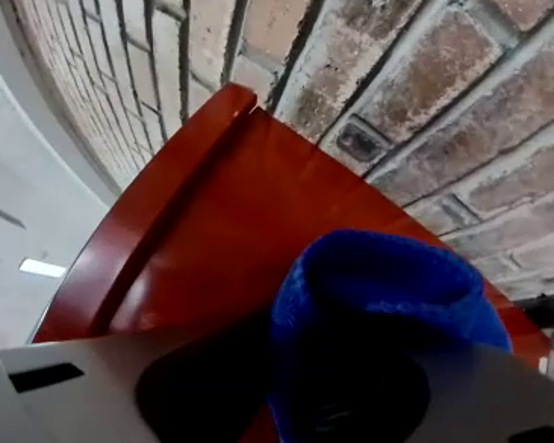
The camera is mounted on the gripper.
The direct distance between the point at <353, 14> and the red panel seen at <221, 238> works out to 159 mm.
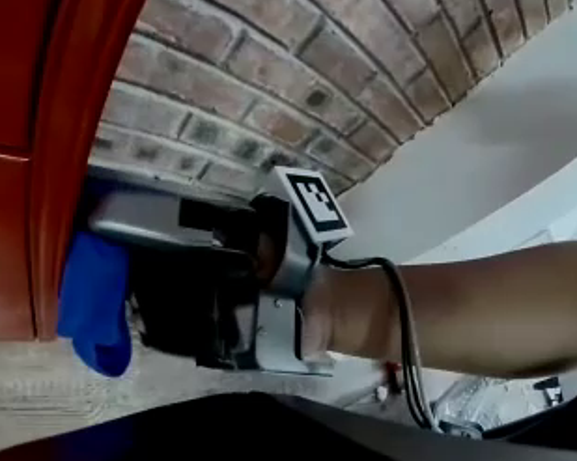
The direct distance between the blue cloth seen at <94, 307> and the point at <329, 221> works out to 169 mm.
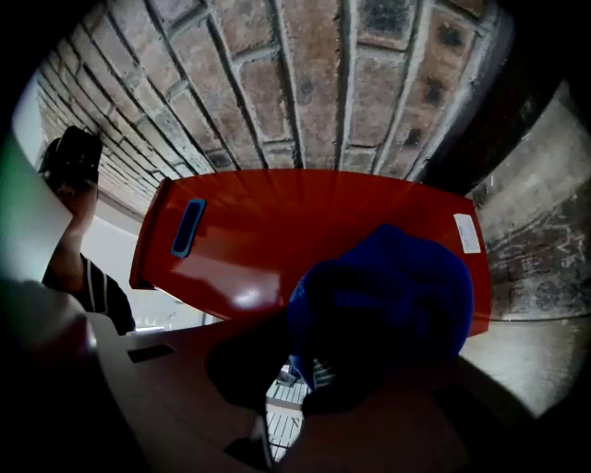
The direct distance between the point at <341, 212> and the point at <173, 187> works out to 276 mm.
